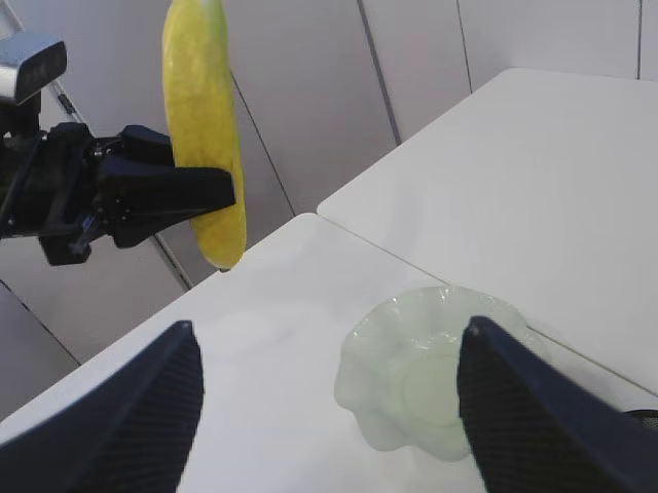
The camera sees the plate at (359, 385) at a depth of 57.9 centimetres.
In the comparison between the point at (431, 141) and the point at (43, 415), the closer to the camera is the point at (43, 415).
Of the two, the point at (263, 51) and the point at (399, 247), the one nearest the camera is the point at (399, 247).
